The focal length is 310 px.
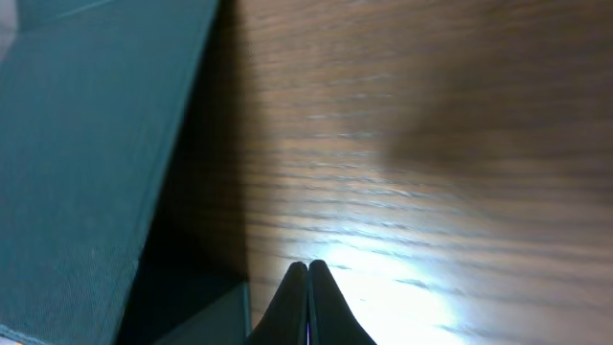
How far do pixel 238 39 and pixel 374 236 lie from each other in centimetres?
11.8

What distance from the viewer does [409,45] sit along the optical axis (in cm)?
12.5

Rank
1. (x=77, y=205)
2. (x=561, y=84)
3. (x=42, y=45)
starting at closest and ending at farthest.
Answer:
(x=561, y=84)
(x=77, y=205)
(x=42, y=45)

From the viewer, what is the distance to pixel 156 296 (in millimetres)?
149

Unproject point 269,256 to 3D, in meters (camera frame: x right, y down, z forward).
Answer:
(-0.018, 0.045, 0.164)

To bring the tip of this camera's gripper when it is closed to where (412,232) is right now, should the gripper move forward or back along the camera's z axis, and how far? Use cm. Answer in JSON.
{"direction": "forward", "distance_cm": 3.7}

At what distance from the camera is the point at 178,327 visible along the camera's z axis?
0.125 metres

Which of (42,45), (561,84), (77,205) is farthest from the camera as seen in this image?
(42,45)

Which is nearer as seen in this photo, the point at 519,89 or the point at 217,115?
the point at 519,89

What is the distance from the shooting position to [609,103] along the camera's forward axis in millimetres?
102

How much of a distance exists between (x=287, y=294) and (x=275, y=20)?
127 mm

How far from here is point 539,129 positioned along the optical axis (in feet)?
0.361

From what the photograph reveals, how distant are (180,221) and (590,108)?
19.8 cm

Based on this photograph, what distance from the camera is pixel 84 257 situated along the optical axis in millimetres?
120

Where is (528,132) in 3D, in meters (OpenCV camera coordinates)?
(0.081, -0.014, 0.112)

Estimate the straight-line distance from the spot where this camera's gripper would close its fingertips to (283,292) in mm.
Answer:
22

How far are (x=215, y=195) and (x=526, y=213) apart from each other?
0.146 metres

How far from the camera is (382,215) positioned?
137 mm

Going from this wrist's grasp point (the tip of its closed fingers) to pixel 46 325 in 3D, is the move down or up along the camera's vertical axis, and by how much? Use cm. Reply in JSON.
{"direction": "down", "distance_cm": 2.2}

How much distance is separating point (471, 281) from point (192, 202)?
0.485 feet

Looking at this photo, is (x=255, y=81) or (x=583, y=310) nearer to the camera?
(x=583, y=310)

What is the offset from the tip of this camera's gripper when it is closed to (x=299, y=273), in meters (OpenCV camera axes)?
(-0.001, -0.007, -0.010)

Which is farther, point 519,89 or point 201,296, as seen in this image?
point 201,296

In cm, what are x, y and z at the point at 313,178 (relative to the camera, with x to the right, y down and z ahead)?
(0.5, 0.4, 14.9)

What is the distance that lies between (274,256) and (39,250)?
0.337ft

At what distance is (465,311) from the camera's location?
0.126 meters

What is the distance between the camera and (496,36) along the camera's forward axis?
11.3 cm
